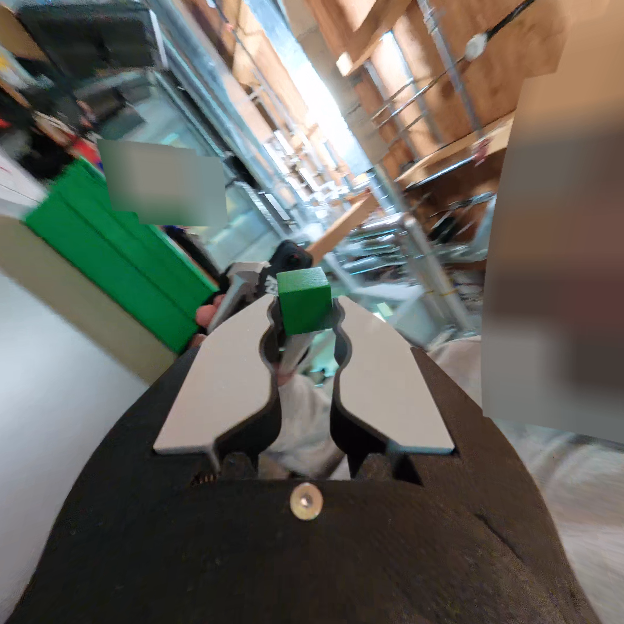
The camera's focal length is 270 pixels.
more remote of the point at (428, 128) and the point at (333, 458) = the point at (428, 128)
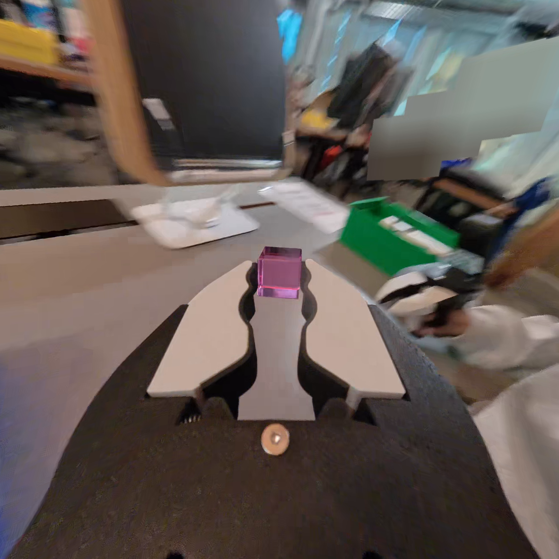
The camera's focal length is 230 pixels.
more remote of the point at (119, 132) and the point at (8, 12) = the point at (8, 12)
